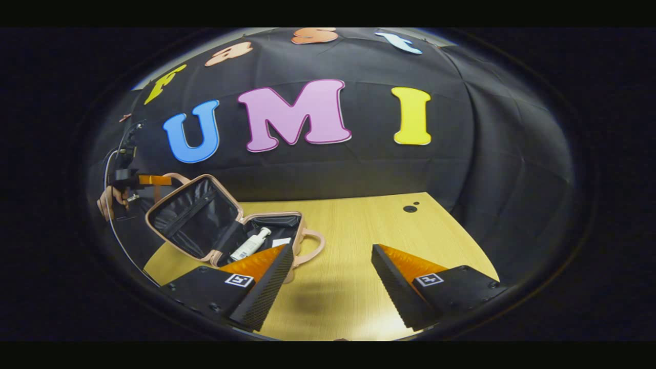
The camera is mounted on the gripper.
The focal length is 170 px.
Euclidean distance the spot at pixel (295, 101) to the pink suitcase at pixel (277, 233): 0.488 m.
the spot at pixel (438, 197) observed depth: 0.677 m.
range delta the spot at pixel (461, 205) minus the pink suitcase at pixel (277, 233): 0.163 m.
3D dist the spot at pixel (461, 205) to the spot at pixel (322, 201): 0.733 m.
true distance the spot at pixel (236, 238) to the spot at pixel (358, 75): 0.714 m.
